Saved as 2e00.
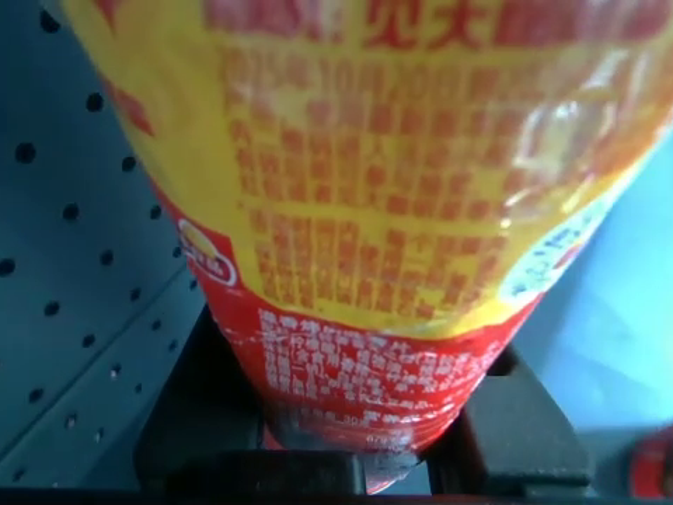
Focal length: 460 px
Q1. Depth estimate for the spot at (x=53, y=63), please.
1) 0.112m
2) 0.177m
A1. 1

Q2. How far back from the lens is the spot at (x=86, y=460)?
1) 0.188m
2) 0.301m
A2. 1

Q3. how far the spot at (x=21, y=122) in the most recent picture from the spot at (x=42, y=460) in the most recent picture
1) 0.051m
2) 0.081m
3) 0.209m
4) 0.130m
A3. 4

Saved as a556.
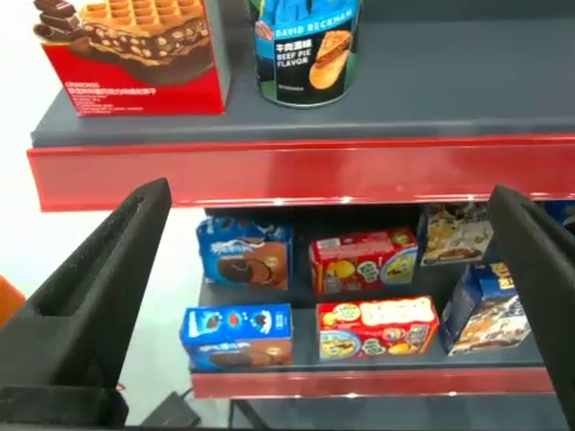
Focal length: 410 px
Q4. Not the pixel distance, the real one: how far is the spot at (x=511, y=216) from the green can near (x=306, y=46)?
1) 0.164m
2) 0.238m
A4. 1

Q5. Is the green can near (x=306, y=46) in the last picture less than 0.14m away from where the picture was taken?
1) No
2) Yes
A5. 1

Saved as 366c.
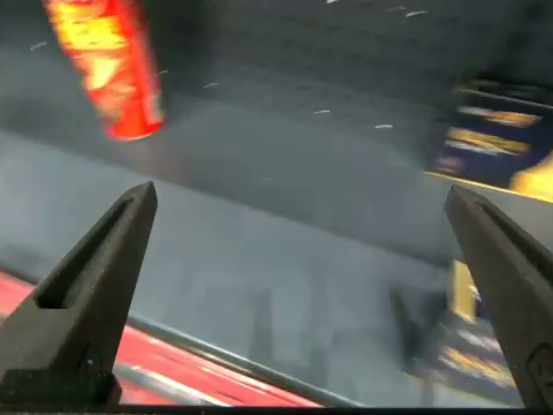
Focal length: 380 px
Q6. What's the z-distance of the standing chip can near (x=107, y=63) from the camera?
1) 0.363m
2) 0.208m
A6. 1

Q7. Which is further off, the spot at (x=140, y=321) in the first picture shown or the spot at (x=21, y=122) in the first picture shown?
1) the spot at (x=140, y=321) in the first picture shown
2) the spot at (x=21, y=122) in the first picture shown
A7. 1

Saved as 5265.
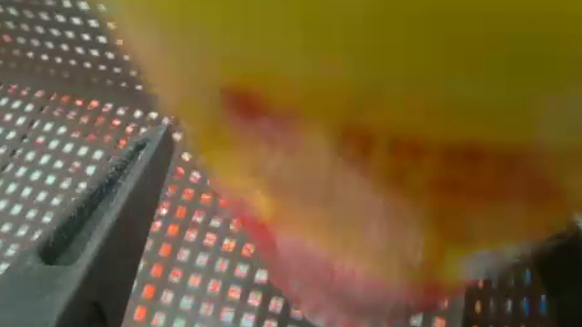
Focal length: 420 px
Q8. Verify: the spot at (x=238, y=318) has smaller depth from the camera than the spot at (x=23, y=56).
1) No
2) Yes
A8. 2

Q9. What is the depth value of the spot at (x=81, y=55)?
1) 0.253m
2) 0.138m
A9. 1

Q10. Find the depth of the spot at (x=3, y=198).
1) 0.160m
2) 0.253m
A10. 2

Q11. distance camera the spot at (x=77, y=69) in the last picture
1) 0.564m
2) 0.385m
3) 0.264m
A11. 3

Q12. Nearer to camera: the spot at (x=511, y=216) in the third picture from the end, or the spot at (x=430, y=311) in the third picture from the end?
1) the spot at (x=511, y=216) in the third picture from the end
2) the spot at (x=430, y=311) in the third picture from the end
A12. 1

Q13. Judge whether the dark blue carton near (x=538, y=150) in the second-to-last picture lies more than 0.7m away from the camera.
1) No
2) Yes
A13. 1

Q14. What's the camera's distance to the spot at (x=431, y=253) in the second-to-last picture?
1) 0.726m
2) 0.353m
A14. 2

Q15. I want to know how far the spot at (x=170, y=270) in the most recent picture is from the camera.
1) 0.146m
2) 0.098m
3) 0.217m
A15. 3

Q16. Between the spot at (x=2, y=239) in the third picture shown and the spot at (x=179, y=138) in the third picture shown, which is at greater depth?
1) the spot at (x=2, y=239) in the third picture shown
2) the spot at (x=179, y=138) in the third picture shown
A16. 2

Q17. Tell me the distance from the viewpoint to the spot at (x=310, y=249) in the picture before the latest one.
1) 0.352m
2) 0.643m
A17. 1

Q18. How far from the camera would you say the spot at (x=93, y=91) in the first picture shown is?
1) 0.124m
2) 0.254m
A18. 1

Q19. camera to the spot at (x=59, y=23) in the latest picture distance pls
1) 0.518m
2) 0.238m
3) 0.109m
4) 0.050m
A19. 2

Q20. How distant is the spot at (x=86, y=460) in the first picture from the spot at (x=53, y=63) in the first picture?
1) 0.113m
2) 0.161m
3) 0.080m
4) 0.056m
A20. 2

